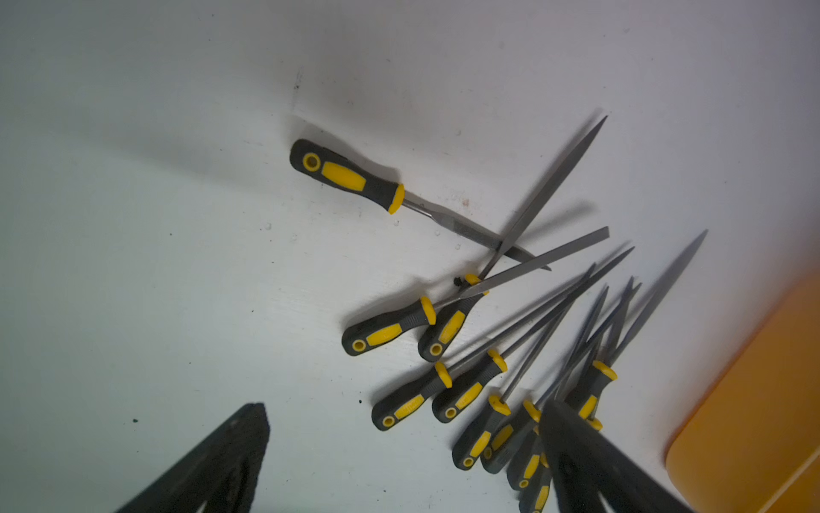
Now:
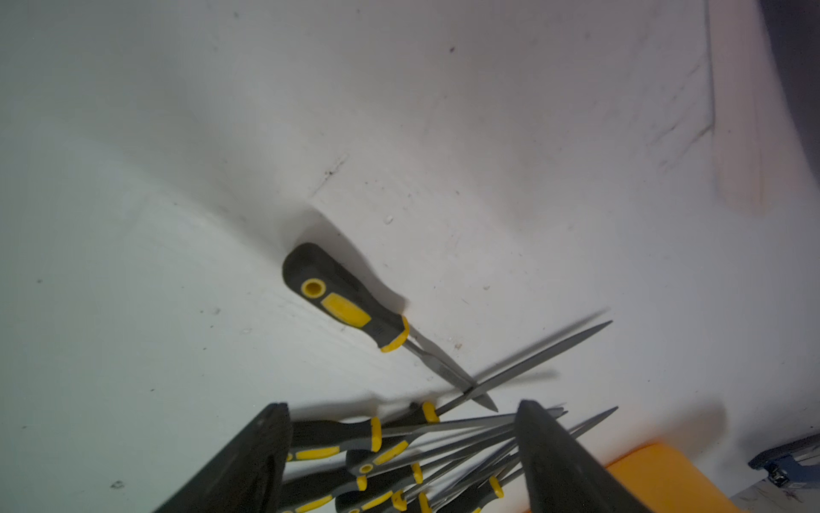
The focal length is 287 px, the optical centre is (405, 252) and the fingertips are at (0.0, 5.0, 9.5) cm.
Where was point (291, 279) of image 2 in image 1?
[294, 160]
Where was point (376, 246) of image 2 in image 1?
[351, 130]
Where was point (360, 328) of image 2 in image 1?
[362, 194]
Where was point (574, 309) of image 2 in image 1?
[559, 125]
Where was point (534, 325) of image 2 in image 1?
[527, 155]
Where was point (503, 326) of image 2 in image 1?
[497, 167]
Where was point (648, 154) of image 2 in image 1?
out of view
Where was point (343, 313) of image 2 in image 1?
[341, 180]
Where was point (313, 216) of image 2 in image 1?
[300, 123]
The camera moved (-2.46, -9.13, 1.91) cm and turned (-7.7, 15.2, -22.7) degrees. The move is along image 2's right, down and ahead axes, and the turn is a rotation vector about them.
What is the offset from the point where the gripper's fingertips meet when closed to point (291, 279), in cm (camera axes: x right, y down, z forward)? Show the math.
In image 1: (294, 160)
Lens distortion: small
With the camera's turn undone = (294, 160) rotated by (7.7, -15.2, 22.7) degrees = (250, 38)
Shift in y = 38 - 279 = -241 px
Pixels from centre = 38 - 252 = -214 px
Depth = (focal length × move down - pixels from centre × move ahead) / shift = (287 × (-9.13) - (-214) × 1.91) / (-241) = (-2620.31 - (-408.74)) / (-241) = -2211.57 / (-241) = 9.2 cm
Right of the camera = (x - centre x) × depth / focal length = (291 - 405) × 9.2 / 287 = -3.7 cm
Down from the camera = (y - centre y) × depth / focal length = (279 - 252) × 9.2 / 287 = 0.9 cm
From the fingertips = (right, down, depth) - fingertips = (-3.7, 0.9, 9.2) - (0.0, 5.0, 9.5) = (-3.7, -4.1, -0.3) cm
Between the fingers? no
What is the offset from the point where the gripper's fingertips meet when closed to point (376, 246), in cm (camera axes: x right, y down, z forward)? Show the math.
In image 1: (351, 130)
Lens distortion: small
With the camera's turn undone = (351, 130) rotated by (7.7, -15.2, 22.7) degrees = (330, 42)
Shift in y = 42 - 246 = -204 px
Pixels from centre = 42 - 252 = -210 px
Depth = (focal length × move down - pixels from centre × move ahead) / shift = (287 × (-9.13) - (-210) × 1.91) / (-204) = (-2620.31 - (-401.1)) / (-204) = -2219.21 / (-204) = 10.9 cm
Right of the camera = (x - centre x) × depth / focal length = (376 - 405) × 10.9 / 287 = -1.1 cm
Down from the camera = (y - centre y) × depth / focal length = (246 - 252) × 10.9 / 287 = -0.2 cm
From the fingertips = (right, down, depth) - fingertips = (-1.1, -0.2, 10.9) - (0.0, 5.0, 9.5) = (-1.1, -5.2, 1.4) cm
Between the fingers? no
